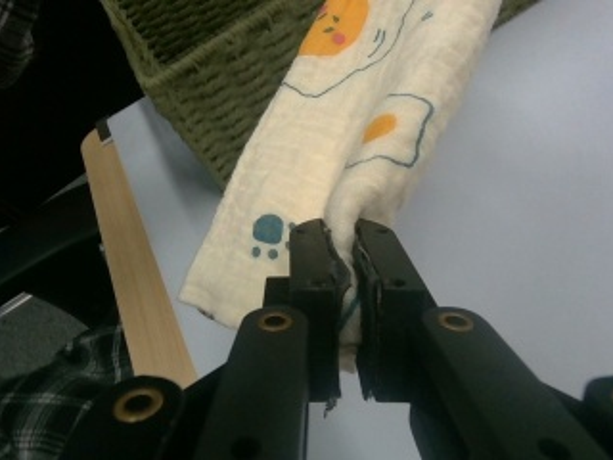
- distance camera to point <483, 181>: 0.282 metres
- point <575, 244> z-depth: 0.241 metres
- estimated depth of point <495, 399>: 0.053 metres
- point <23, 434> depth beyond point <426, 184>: 0.047 metres
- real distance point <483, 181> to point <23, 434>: 0.412 metres
